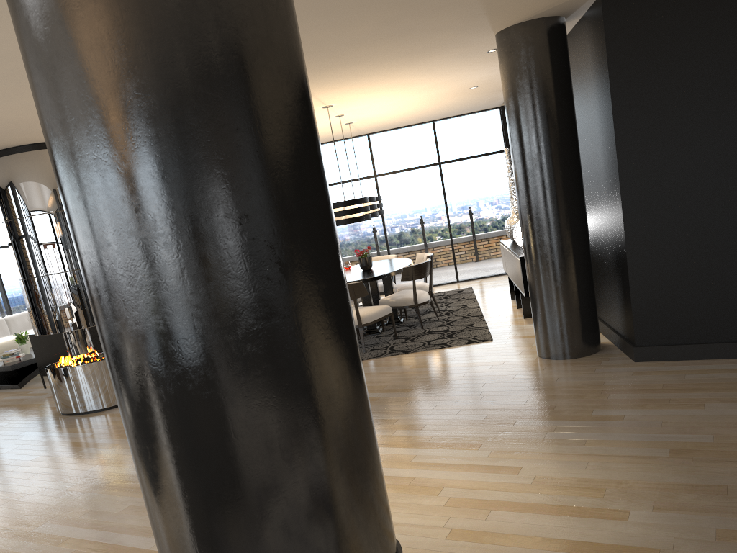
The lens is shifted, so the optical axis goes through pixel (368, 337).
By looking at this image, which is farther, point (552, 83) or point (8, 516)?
point (552, 83)

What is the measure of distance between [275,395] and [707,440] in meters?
2.63

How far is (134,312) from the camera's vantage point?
2.00m

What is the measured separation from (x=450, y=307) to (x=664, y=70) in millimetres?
4660

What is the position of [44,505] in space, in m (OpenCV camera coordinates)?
(-2.22, 1.16, 4.36)

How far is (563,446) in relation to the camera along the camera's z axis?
149 inches

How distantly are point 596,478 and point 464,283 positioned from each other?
7715mm

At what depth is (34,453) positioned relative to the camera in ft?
18.5

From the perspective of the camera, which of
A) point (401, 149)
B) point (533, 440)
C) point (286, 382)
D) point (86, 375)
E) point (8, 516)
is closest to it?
point (286, 382)

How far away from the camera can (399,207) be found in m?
10.9

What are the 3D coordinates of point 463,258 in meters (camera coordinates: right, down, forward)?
(1.63, -1.37, 10.97)

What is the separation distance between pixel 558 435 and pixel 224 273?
2659 mm

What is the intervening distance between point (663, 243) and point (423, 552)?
3.16 metres

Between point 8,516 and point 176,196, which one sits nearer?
point 176,196

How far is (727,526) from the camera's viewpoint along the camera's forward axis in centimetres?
270

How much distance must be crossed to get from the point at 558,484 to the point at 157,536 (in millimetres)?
2047

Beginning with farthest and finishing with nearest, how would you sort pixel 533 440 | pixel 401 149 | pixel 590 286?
pixel 401 149 > pixel 590 286 > pixel 533 440

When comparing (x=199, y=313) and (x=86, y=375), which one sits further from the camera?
(x=86, y=375)

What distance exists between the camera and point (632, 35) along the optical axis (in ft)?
14.7

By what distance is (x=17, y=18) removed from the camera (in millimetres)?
1894

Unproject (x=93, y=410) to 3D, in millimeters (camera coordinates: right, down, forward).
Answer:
(-2869, 759, 6640)

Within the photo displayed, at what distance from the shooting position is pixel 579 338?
5.41 m

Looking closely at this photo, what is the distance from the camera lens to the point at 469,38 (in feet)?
16.9
